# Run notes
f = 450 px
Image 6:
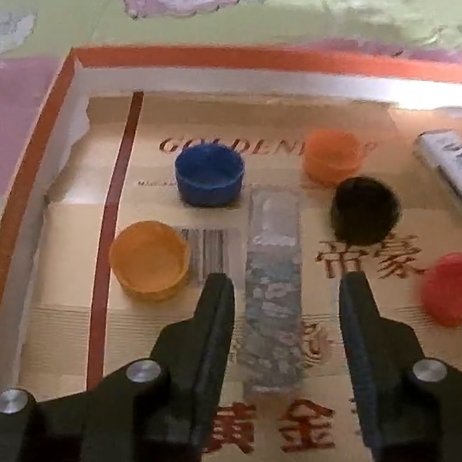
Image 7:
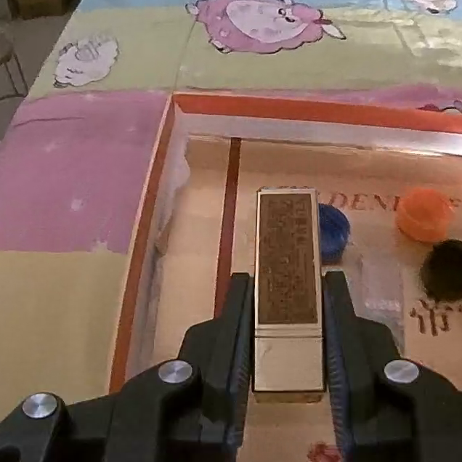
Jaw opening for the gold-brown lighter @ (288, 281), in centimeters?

From the image, the width of the gold-brown lighter @ (288, 281) is estimated at 1.7 centimetres.

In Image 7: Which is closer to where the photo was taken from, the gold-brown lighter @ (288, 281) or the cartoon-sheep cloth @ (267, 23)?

Between the gold-brown lighter @ (288, 281) and the cartoon-sheep cloth @ (267, 23), the one closer to the camera is the gold-brown lighter.

